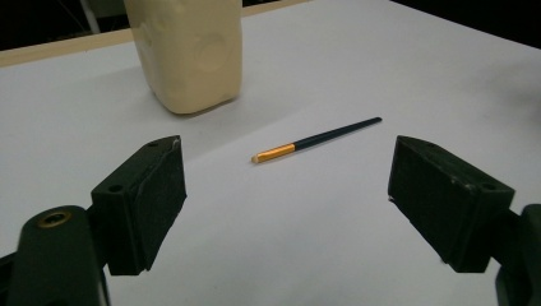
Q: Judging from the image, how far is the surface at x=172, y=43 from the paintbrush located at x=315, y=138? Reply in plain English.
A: Looks like 0.149 m.
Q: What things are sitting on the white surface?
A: A thin brush and a cream-coloured container
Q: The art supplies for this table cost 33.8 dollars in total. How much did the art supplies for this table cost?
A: The art supplies cost 33.8 dollars.
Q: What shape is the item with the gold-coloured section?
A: Long, thin and tapered
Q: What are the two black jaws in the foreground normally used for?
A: Gripping and holding objects
